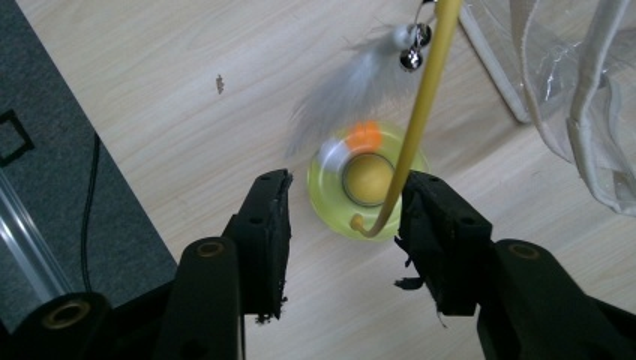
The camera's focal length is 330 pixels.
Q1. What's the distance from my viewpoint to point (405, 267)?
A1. Approximately 28.5 centimetres.

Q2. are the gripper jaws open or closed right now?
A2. The gripper jaws are open.

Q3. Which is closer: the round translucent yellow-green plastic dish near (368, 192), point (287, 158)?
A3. That would be the round translucent yellow-green plastic dish near (368, 192).

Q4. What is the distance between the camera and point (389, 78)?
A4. 27.5 centimetres or so.

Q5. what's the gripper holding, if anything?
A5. nothing, the jaws aren't gripping anything

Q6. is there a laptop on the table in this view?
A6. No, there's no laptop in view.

